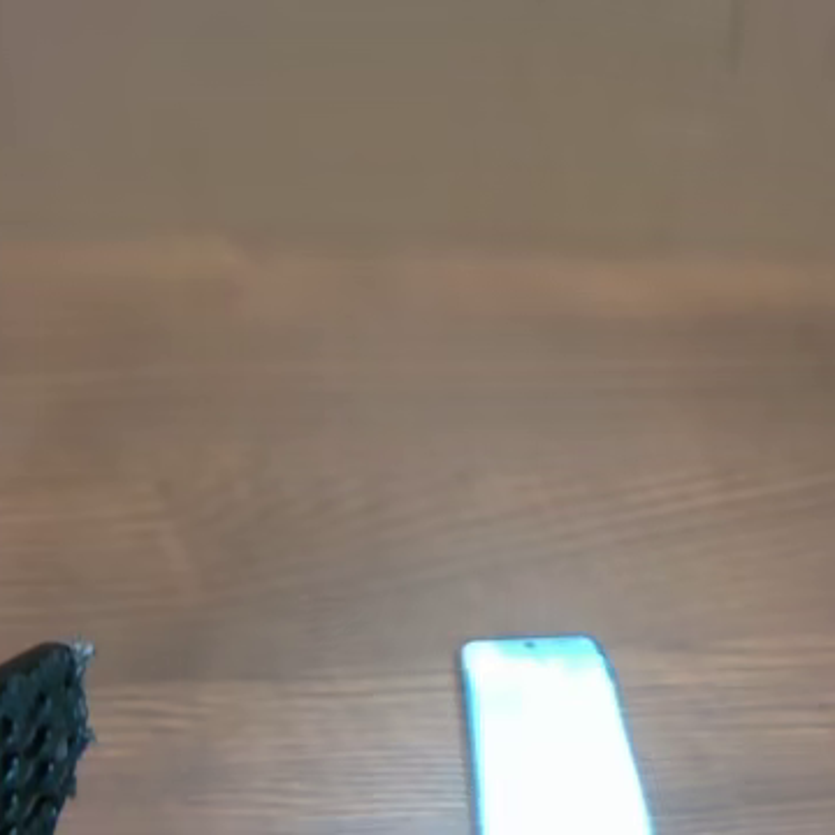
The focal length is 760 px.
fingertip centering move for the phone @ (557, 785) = Right 51 mm; down 238 mm.
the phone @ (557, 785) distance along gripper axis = 171 mm.
